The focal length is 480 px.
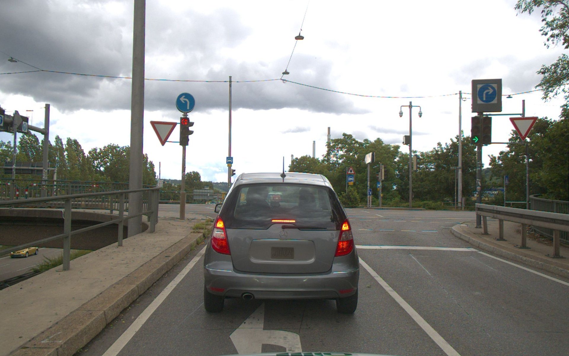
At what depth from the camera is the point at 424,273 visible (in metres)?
8.02

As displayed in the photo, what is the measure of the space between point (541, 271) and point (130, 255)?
7148 mm

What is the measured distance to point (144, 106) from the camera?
11628 mm

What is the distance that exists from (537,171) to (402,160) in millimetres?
40500

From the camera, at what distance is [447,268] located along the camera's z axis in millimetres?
8479

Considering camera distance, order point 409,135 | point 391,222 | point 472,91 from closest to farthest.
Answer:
point 472,91 < point 391,222 < point 409,135

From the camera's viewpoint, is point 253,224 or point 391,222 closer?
point 253,224

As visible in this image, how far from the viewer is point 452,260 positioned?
9.35 metres

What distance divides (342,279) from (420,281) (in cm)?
273

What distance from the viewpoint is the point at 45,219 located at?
1750 centimetres

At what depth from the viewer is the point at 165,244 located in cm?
941

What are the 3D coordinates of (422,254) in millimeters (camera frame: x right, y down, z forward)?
(2812, 1593, 10098)

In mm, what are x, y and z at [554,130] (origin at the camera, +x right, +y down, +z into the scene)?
(8043, -1279, 14475)

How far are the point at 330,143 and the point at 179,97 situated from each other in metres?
62.0

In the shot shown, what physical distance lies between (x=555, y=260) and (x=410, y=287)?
354 centimetres

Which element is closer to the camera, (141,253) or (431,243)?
(141,253)

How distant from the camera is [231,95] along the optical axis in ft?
153

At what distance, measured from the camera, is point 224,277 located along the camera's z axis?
4.99 m

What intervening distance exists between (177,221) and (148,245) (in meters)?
5.45

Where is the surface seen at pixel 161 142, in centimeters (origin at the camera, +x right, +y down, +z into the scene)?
(-400, -98, 1501)

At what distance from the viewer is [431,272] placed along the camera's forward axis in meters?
8.23

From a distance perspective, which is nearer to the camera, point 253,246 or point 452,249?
point 253,246

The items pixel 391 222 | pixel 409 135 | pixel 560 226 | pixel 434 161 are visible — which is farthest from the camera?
pixel 434 161
